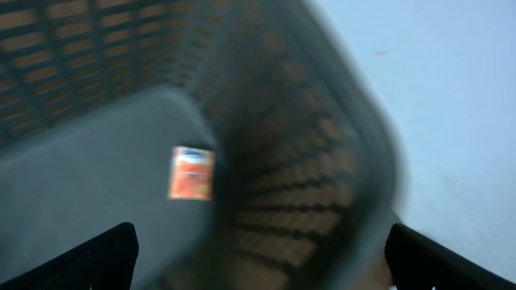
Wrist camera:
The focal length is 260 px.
At what distance from the camera does the labelled container near (137, 77) appear, in cm?
35.1 cm
How far must the arm move sideways so the gripper is aligned with the labelled container near (137, 77), in cm?
16.5 cm to the left
